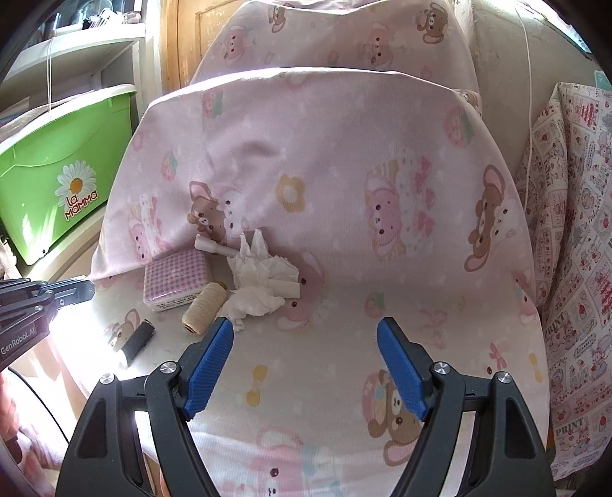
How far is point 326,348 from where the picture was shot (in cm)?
18.2

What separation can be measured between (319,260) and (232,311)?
3.63 inches

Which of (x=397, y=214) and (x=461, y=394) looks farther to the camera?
(x=397, y=214)

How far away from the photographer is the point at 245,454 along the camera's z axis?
0.112m

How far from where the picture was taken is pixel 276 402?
14.6cm

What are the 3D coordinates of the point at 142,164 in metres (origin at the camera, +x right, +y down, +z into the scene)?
(-0.180, -0.103, 0.198)

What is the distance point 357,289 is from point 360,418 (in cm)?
12.3

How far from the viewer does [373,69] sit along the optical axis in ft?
0.854

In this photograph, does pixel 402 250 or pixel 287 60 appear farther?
pixel 287 60

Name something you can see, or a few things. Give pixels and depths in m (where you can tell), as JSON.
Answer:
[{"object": "green tub", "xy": [57, 168]}, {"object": "packet", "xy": [176, 281], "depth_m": 0.204}, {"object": "tissues", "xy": [260, 275], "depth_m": 0.213}, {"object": "black cylinder", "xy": [138, 338], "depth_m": 0.174}, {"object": "patterned pillow", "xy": [573, 245]}]

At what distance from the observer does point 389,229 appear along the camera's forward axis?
18.5cm

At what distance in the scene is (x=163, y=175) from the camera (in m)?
0.199

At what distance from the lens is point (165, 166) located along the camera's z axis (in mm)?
196

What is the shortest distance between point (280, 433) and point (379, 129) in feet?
0.726

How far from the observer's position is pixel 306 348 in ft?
0.597

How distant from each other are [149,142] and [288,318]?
0.238 m

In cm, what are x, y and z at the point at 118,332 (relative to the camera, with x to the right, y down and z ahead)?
(-19.9, 7.9, 18.2)

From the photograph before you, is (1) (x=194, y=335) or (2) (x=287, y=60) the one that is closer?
(1) (x=194, y=335)
